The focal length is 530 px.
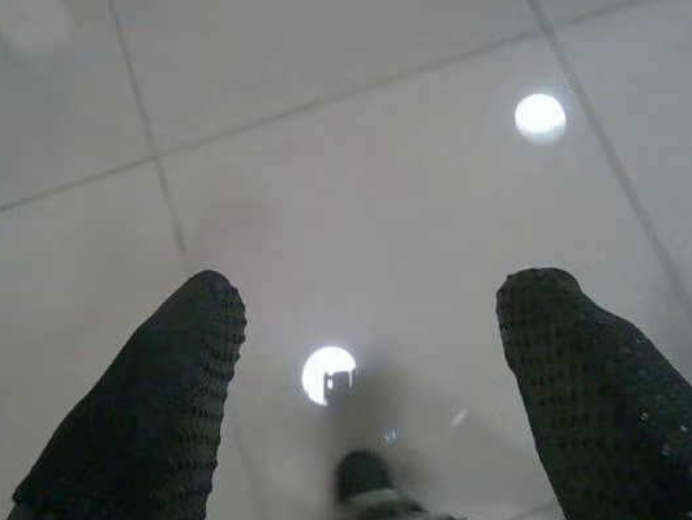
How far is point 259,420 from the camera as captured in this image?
0.62m

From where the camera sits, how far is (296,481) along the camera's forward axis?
1.974 feet

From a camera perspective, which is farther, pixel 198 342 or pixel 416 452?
pixel 416 452

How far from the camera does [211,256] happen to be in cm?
66.1

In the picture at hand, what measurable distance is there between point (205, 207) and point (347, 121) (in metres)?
0.22

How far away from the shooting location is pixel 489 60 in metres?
0.72

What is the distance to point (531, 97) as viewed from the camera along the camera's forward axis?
0.71 metres

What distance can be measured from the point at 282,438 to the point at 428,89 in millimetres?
486

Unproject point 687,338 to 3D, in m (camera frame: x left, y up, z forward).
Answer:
(-0.418, -0.096, 0.651)

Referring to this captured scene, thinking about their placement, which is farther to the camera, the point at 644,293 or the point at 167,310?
the point at 644,293

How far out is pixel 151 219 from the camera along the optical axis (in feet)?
2.20

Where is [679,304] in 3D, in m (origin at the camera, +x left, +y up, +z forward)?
(-0.414, -0.055, 0.660)

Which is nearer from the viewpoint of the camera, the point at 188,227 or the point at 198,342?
the point at 198,342

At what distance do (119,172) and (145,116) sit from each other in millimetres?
86

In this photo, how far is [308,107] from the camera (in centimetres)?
69.8

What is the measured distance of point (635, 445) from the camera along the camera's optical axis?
0.06 meters

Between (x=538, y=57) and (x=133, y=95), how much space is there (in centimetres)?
55.9

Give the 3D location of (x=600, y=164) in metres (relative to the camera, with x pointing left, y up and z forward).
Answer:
(-0.332, 0.125, 0.695)

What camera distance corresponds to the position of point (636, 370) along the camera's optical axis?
6.7cm

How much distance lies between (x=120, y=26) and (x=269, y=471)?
0.64 m

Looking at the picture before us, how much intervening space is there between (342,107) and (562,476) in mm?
664
